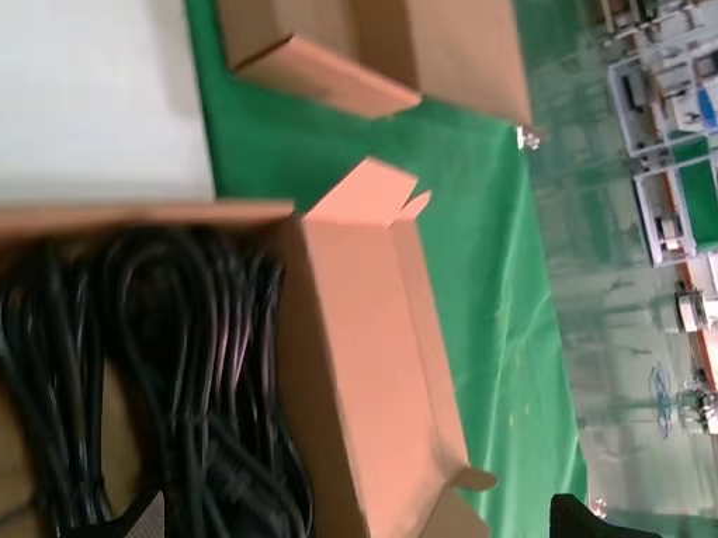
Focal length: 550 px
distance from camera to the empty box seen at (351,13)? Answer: 490 mm
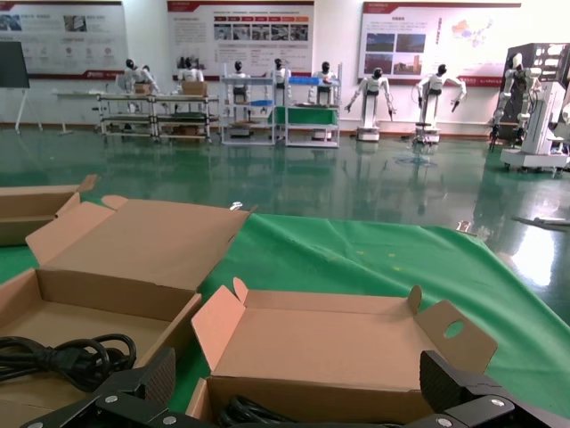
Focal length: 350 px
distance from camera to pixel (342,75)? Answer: 5893 mm
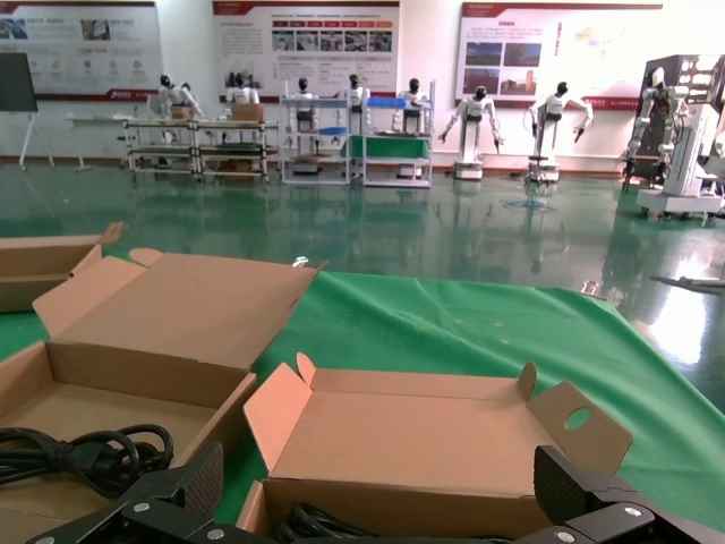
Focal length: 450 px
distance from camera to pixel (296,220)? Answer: 4314 mm
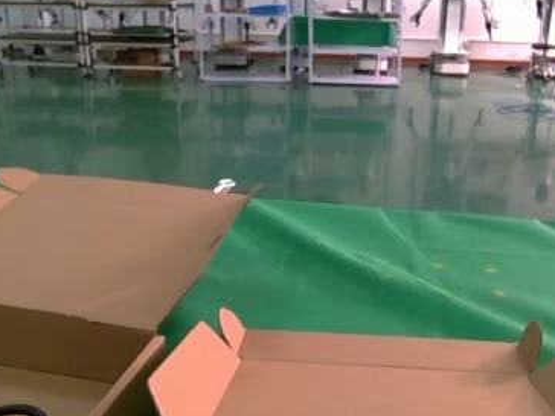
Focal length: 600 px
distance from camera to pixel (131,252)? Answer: 538 mm
